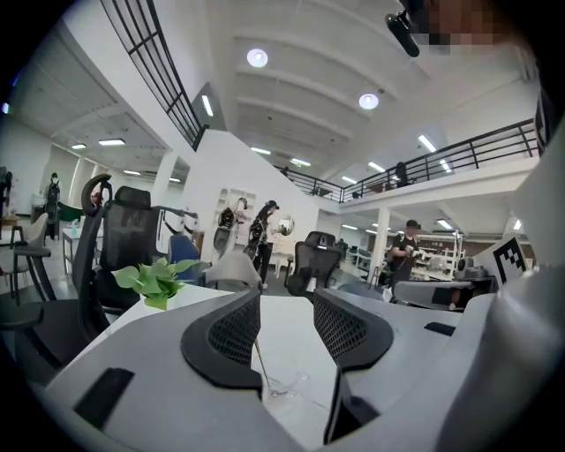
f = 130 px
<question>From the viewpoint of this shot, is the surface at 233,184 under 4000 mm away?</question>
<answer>yes</answer>
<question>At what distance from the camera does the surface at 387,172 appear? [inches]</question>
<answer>141 in</answer>
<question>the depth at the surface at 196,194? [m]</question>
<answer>2.94 m</answer>
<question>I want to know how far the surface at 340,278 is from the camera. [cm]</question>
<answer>388 cm</answer>
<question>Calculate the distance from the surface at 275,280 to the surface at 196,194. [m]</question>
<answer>2.84 m</answer>
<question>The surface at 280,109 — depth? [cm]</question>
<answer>439 cm</answer>
